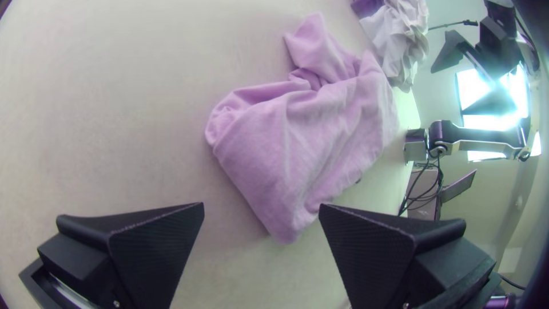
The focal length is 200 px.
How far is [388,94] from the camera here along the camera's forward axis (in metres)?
0.20

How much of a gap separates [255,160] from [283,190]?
0.03 meters

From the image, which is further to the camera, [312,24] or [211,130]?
[312,24]

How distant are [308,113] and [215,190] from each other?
0.09m

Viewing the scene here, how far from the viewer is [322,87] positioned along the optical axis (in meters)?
0.16

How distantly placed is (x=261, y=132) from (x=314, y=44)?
11.6 cm

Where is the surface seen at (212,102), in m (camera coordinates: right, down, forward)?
(-0.037, -0.043, 0.143)

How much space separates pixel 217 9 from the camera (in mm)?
143

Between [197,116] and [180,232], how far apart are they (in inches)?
3.37

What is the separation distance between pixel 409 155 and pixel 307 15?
15.93 inches

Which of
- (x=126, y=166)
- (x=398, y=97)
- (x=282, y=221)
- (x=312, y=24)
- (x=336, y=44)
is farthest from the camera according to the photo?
(x=398, y=97)

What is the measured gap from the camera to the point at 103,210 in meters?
0.10

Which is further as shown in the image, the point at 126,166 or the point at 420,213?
the point at 420,213

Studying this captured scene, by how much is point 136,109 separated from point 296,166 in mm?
118

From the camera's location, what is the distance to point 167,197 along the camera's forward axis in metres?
0.12

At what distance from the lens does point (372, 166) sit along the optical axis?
0.28 metres

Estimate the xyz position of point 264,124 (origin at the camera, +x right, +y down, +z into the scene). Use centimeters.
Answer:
(0.2, -2.2, 12.7)

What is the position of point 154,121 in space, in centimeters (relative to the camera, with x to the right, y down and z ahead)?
(-7.3, -2.5, 11.9)

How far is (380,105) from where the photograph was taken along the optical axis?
0.19 meters

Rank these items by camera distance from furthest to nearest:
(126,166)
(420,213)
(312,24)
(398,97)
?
(420,213) → (398,97) → (312,24) → (126,166)

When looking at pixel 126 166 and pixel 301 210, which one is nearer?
pixel 126 166

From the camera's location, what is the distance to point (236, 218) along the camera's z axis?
5.99 inches

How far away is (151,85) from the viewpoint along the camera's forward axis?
0.12 m
